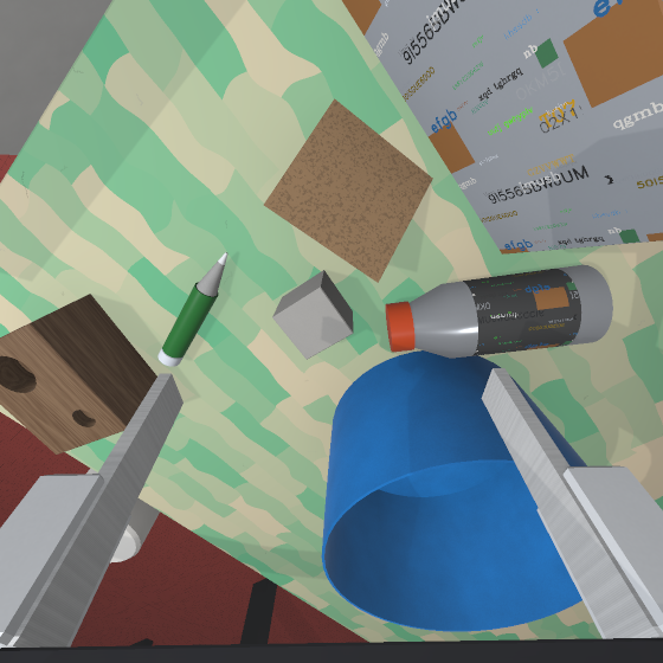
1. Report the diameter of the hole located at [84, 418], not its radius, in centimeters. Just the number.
1.5
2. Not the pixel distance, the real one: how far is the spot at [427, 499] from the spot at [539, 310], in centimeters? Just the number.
20.7
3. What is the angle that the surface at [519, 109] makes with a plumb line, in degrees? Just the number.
26
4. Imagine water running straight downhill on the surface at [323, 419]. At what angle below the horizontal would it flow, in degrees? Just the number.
0
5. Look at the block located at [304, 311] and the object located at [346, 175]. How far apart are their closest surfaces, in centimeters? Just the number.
2.1
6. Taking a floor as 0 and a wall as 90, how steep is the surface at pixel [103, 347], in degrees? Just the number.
90
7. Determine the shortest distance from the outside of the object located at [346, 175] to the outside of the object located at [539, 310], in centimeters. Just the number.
2.2
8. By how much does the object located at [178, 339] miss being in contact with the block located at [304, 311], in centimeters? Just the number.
3.9
